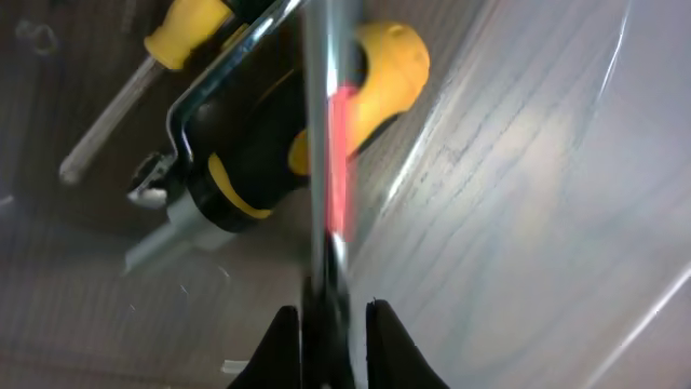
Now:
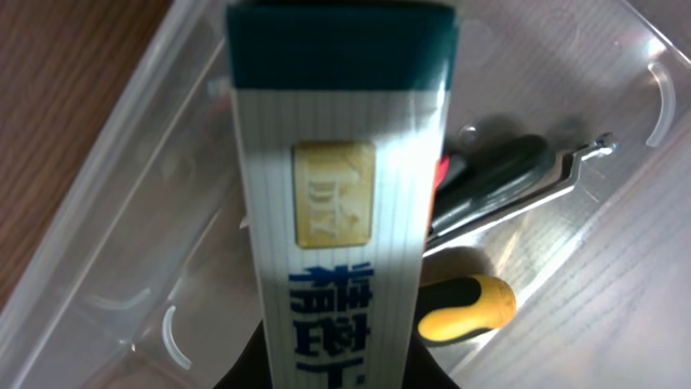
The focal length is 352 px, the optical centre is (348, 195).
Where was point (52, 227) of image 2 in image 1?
out of view
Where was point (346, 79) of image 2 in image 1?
moved
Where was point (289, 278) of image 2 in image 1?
moved
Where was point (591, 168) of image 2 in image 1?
out of view
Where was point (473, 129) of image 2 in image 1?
out of view
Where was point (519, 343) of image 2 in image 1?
[464, 153]
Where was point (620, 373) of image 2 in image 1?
[601, 160]
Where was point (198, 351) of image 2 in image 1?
out of view
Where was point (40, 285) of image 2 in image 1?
out of view
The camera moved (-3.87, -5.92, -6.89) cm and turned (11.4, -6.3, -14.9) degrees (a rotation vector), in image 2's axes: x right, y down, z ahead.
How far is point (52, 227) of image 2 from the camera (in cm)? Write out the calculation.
Same point in image 1: out of view, so can't triangulate
Estimated depth ≈ 19.2 cm
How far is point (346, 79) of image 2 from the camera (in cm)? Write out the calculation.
Same point in image 1: it moved, so can't triangulate
Estimated depth ≈ 4.5 cm
